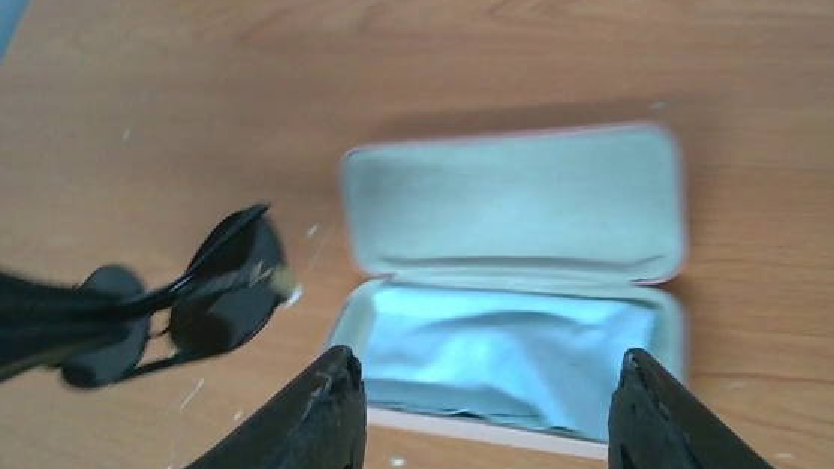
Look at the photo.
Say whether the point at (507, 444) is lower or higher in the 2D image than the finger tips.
Lower
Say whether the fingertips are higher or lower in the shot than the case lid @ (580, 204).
Lower
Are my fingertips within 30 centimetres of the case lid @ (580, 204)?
Yes
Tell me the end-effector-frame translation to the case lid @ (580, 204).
Right 4.2 centimetres, then down 6.2 centimetres, then forward 15.7 centimetres
